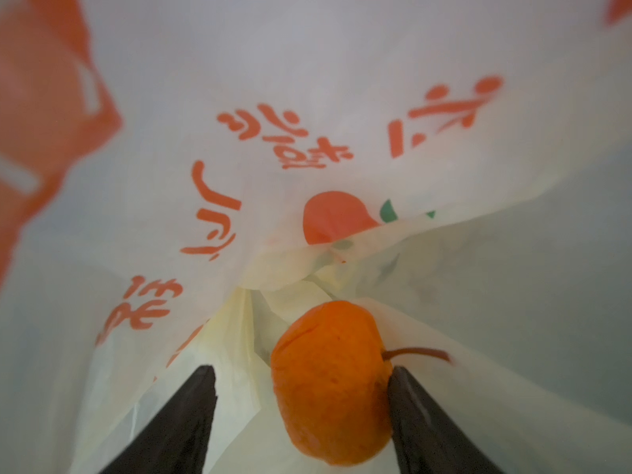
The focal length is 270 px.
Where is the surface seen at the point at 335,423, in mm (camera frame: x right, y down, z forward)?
(7, 63, 99)

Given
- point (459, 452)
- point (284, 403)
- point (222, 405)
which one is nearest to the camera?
point (459, 452)

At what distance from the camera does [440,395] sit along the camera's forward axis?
17.3 centimetres

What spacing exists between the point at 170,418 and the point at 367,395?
6.5cm

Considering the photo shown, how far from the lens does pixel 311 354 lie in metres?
0.10

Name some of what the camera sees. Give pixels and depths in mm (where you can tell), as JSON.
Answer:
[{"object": "orange", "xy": [329, 381], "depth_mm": 100}, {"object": "bag", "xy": [335, 123]}]

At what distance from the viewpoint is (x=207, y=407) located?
0.09 metres

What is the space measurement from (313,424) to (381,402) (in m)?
0.03

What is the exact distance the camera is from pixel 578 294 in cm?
16.1

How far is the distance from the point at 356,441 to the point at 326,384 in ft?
0.07

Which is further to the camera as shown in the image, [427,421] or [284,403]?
[284,403]

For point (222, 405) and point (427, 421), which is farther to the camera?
point (222, 405)

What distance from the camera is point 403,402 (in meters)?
0.08

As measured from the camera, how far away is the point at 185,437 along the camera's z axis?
0.07 m

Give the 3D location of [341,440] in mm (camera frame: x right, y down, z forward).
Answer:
(9, 69, 98)

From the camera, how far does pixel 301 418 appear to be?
101mm

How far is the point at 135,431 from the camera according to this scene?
264 millimetres
